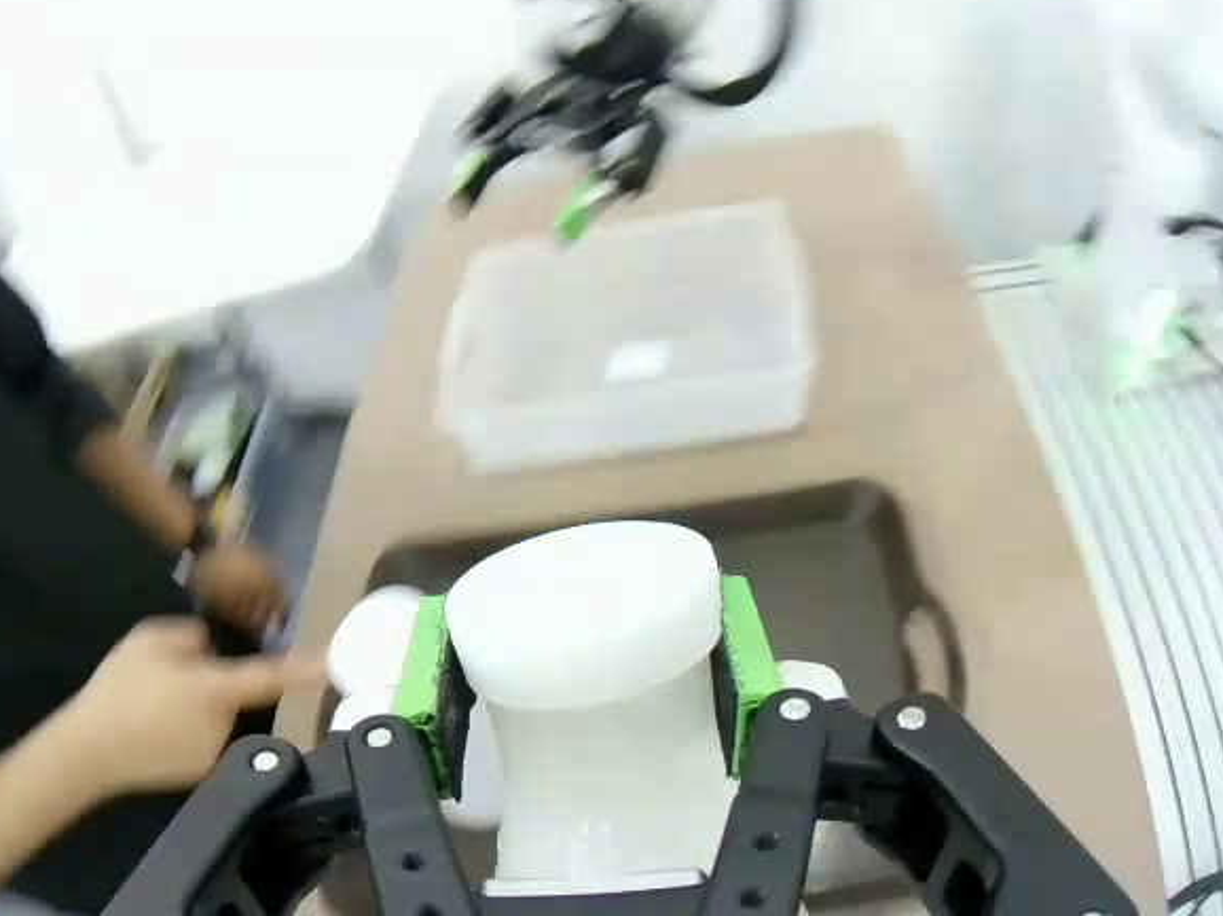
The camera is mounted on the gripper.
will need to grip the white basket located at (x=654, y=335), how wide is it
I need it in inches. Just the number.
11.8

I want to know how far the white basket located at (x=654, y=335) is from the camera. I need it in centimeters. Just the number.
67.9

